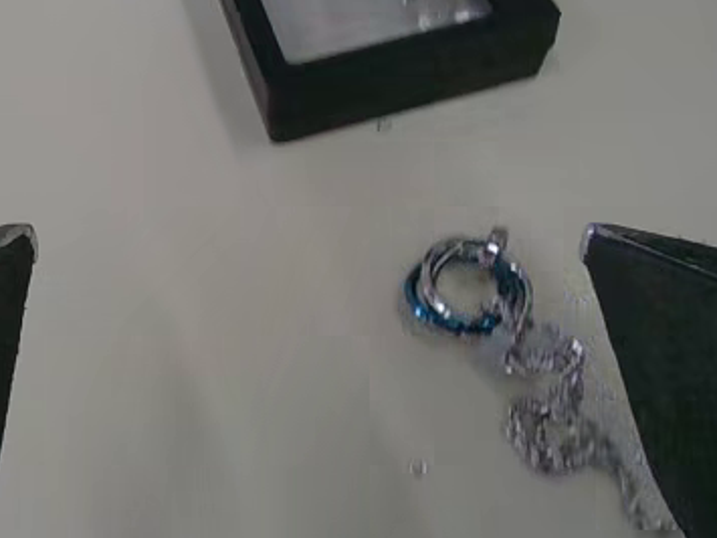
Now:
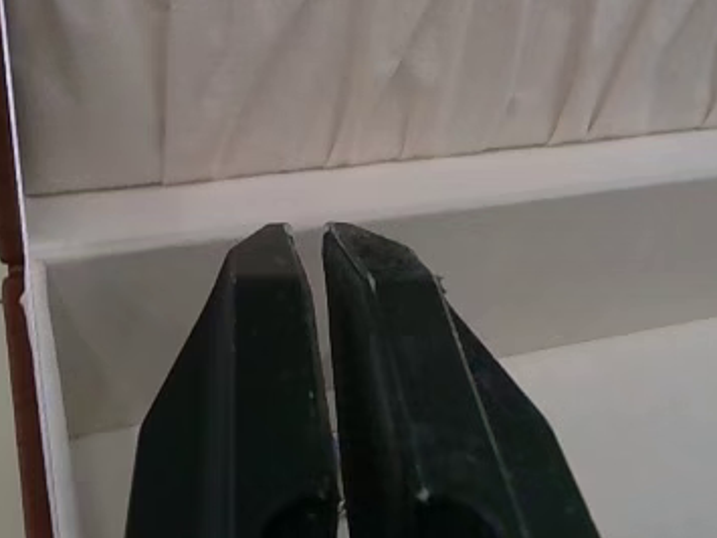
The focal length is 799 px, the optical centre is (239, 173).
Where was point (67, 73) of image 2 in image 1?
out of view
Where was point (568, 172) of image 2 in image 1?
out of view
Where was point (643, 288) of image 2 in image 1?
out of view
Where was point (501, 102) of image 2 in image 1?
out of view
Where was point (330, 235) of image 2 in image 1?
on the gripper
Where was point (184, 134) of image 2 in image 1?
out of view
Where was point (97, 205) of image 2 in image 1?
out of view
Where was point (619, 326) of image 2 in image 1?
out of view
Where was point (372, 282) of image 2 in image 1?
on the gripper
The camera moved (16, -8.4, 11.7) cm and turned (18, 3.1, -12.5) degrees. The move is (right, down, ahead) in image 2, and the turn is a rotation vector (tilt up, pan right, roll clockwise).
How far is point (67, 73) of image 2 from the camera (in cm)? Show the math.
Match in image 1: out of view, so can't triangulate
Depth by eye ≈ 15.4 cm
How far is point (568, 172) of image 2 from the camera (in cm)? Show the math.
Match in image 1: out of view, so can't triangulate
Depth by eye ≈ 18.2 cm
